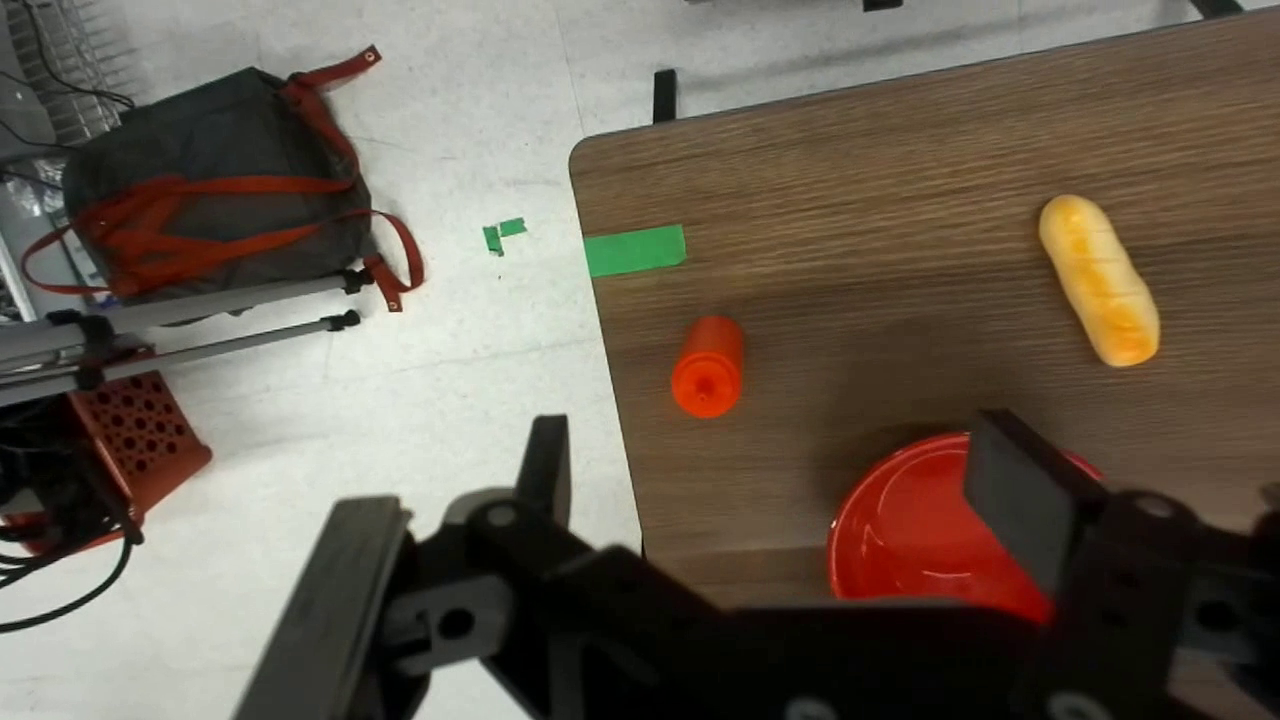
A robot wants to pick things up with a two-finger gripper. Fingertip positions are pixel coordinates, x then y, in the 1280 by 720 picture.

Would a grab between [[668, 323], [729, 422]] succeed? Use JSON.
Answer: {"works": true}

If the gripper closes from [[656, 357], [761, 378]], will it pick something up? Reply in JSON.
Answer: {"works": true}

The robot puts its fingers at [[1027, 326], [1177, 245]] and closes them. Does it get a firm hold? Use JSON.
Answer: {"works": true}

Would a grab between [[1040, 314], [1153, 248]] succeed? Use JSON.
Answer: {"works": true}

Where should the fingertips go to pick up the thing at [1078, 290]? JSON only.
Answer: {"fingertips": [[1042, 301], [1146, 249]]}

